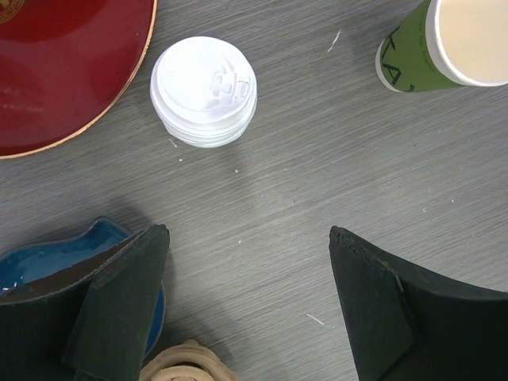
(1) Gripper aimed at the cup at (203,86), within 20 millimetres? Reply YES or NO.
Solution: NO
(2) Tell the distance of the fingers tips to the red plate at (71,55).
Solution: 253 millimetres
